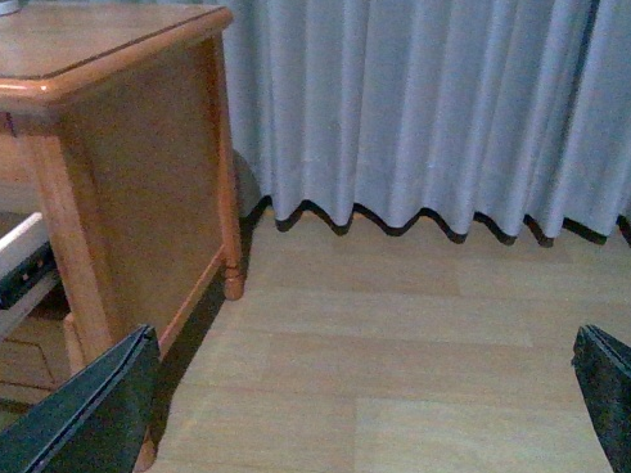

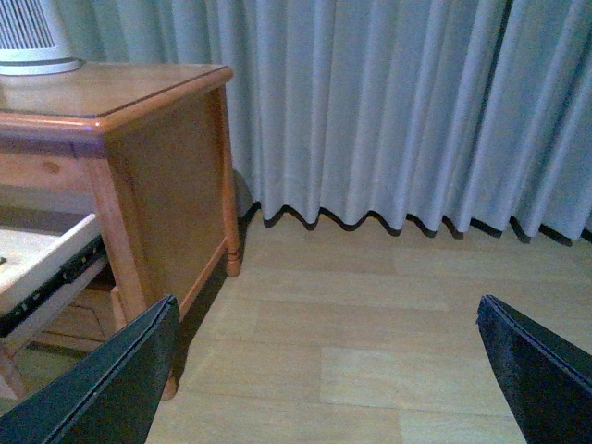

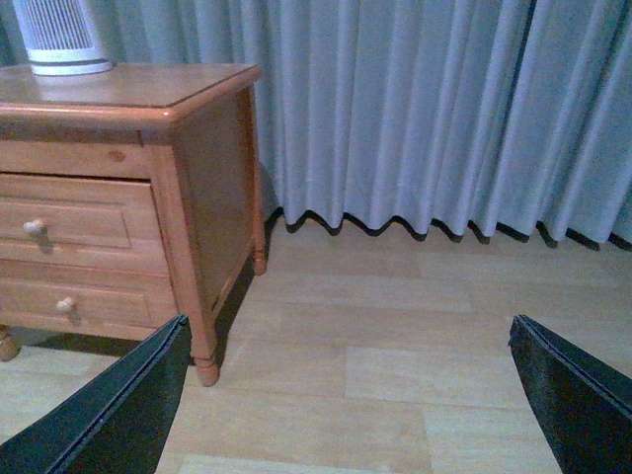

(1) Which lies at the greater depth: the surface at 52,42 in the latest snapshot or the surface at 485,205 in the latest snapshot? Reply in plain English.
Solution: That's the surface at 485,205 in the latest snapshot.
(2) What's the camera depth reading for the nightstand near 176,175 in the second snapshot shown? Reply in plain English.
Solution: It's 0.562 m away.
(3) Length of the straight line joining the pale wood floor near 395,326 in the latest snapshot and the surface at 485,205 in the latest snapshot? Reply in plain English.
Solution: Best guess: 0.493 m.
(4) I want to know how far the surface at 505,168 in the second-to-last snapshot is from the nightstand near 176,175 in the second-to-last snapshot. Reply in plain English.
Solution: My estimate is 0.892 m.
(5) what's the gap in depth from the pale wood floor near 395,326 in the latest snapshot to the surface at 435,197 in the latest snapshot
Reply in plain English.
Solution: Something like 0.252 m.
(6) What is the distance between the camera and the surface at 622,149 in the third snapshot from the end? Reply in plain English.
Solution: I'd say 0.975 m.
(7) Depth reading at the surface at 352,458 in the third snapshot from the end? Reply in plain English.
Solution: Roughly 0.675 m.
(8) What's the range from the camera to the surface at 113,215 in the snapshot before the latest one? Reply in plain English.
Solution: Looks like 0.439 m.
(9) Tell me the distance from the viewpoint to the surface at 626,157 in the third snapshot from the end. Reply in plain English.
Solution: Roughly 0.976 m.
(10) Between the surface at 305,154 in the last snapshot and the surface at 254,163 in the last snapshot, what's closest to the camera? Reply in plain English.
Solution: The surface at 254,163 in the last snapshot is closer.
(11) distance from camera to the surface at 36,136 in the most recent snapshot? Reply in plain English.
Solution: It's 0.489 m away.
